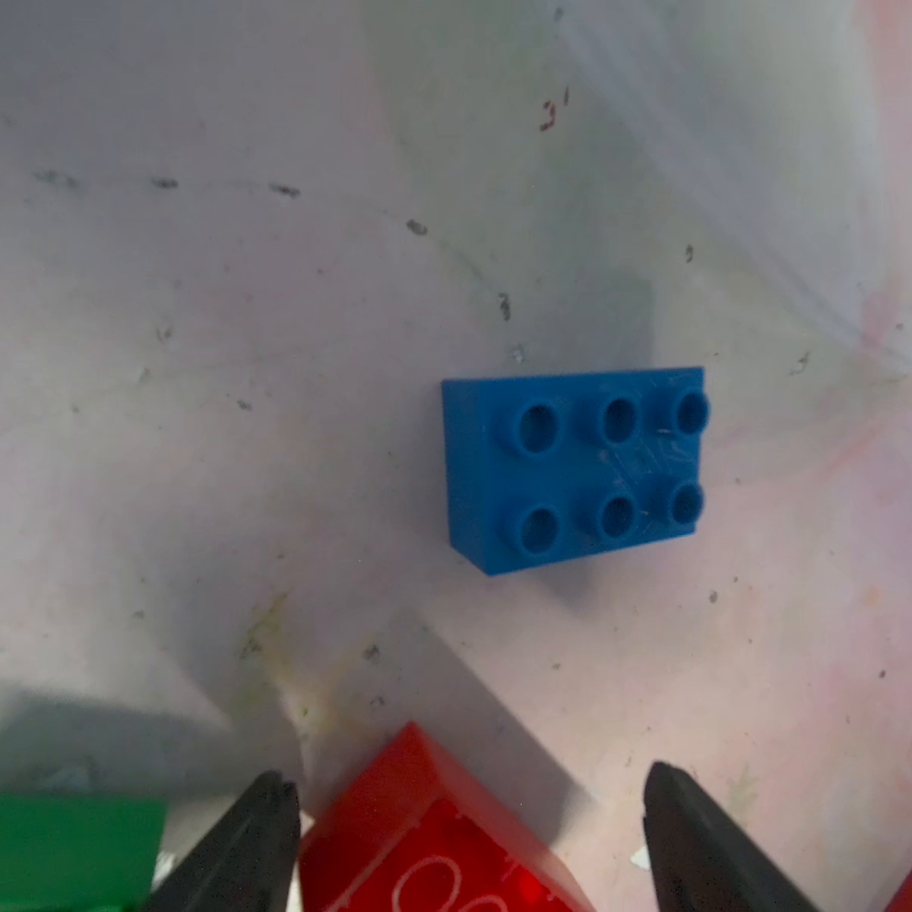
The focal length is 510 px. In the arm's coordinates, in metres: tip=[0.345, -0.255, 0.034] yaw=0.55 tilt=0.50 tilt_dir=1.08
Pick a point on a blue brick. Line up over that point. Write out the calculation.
Blue brick: pixel (569, 454)
Where the gripper would land: (439, 727)
Gap right in the image ≈ 0.017 m
Gap up in the image ≈ 0.056 m
Image right, in the arm's axes = (cos(yaw), sin(yaw)) = (cos(0.55), sin(0.55)) = (0.853, 0.523)
Image up, in the arm's axes = (-sin(yaw), cos(yaw)) = (-0.523, 0.853)
Move = gap right × image right + gap up × image up = 0.017 × (0.853, 0.523) + 0.056 × (-0.523, 0.853) = (-0.015, 0.057) m
New position = tip + move = (0.345, -0.255) + (-0.015, 0.057) = (0.330, -0.198) m
Length of the move = √((-0.015)² + 0.057²) = 0.059 m
Already lined up (within 0.02 m)? 0.059 ≥ 0.02, so no
